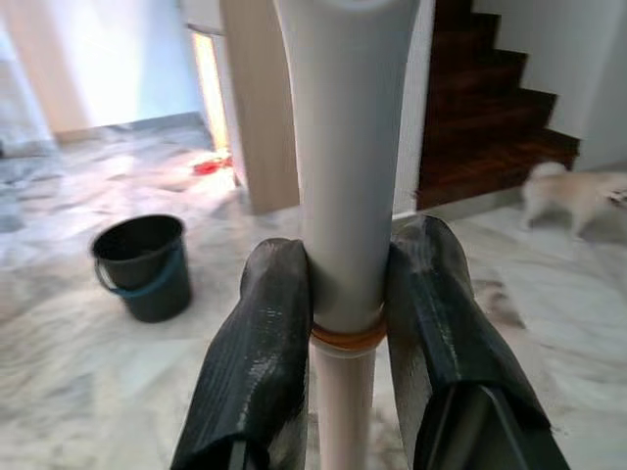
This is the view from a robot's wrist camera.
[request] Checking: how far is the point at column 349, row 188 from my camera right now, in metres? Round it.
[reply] Roughly 0.08 metres
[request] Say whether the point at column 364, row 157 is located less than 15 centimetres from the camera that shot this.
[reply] Yes
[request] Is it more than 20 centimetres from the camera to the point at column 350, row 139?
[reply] No
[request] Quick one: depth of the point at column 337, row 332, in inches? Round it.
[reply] Roughly 4 inches
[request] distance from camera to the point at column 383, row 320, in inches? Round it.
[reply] Roughly 4 inches
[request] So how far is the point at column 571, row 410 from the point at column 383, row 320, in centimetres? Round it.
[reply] Roughly 104 centimetres
